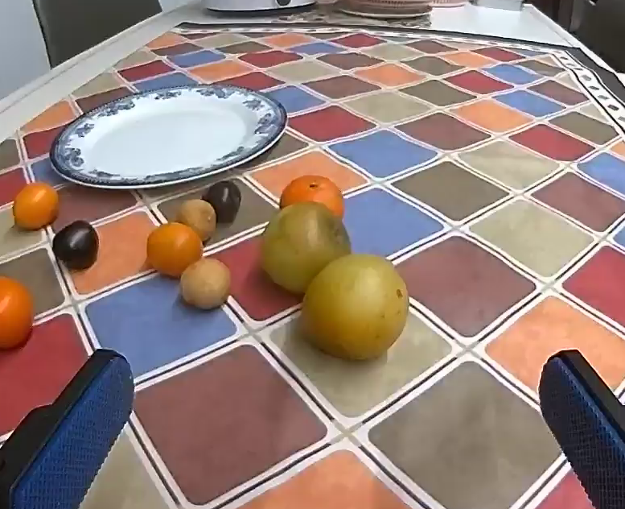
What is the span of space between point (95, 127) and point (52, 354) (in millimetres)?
280

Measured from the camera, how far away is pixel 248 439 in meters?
0.20

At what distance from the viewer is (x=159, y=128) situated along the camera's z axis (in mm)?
445

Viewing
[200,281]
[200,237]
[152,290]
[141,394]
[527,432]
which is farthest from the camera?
[200,237]

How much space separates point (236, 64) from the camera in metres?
0.61

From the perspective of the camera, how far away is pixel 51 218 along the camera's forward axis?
32.4 cm

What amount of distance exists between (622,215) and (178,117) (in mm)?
411

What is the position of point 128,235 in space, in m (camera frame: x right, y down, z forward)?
(-0.123, -0.011, 0.317)

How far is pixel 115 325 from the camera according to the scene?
0.830 ft

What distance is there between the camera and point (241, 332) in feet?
0.82

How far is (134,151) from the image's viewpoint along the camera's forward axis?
0.41 metres

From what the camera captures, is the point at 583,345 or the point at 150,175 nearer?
the point at 583,345

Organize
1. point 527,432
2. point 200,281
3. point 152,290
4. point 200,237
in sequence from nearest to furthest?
point 527,432, point 200,281, point 152,290, point 200,237

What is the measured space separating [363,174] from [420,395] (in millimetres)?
203

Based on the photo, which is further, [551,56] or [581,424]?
[551,56]

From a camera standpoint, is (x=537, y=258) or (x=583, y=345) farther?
(x=537, y=258)

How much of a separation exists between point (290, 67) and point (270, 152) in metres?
0.24

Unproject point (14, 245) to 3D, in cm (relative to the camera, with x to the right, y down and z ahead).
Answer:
(-21.2, -0.2, 30.9)

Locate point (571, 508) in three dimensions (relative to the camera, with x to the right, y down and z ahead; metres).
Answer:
(0.102, 0.106, 0.163)

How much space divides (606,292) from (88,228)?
1.042ft

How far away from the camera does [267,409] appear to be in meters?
0.21

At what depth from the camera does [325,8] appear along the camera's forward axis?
2.992 feet

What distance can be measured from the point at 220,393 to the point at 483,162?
28.6 cm
